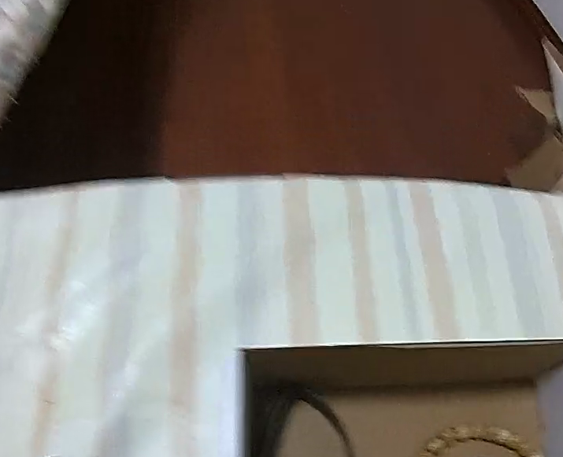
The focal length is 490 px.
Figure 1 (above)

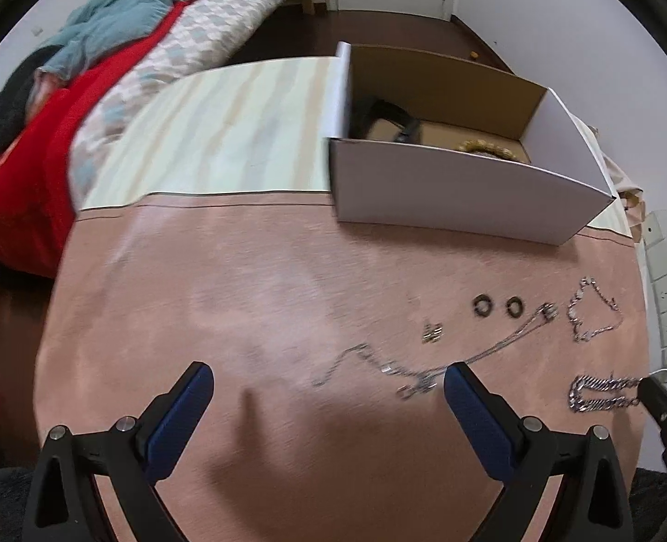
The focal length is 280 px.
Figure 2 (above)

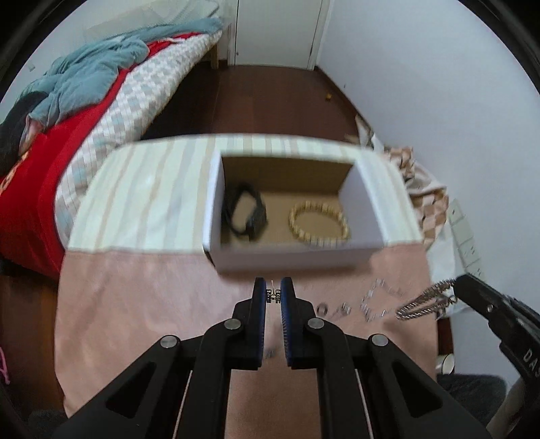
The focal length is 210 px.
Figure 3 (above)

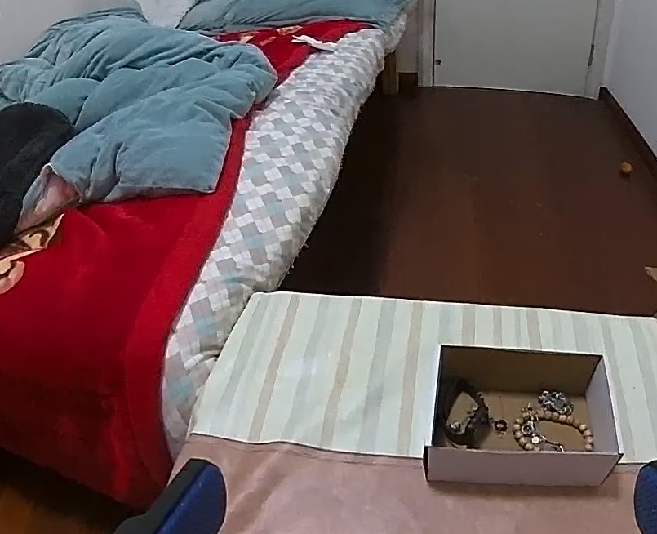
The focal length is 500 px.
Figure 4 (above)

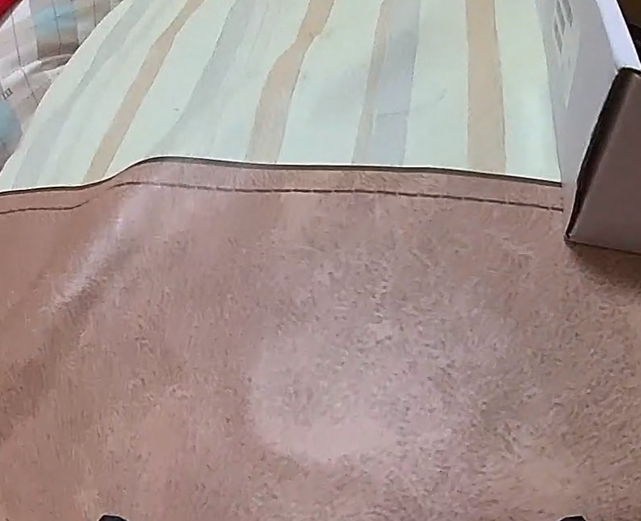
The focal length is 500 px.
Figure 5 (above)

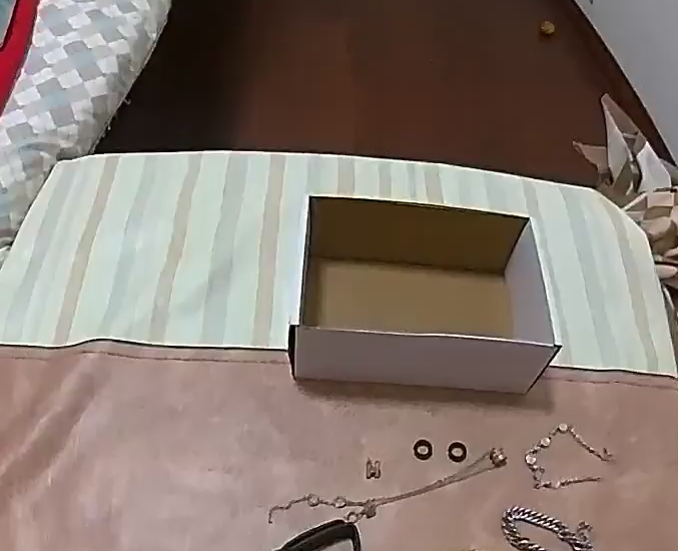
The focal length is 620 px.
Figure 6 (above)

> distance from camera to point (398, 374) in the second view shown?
about 5.6 inches
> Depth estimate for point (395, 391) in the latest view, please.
about 17.2 inches
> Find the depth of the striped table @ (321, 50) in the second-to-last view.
about 8.2 inches
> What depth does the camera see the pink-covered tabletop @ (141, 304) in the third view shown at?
about 7.6 inches
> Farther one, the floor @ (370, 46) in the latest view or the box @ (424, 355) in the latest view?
the floor
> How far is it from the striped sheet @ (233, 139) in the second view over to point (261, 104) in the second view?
about 2.1 inches
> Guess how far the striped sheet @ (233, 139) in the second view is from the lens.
about 8.3 inches
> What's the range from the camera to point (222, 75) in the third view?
about 57.2 inches
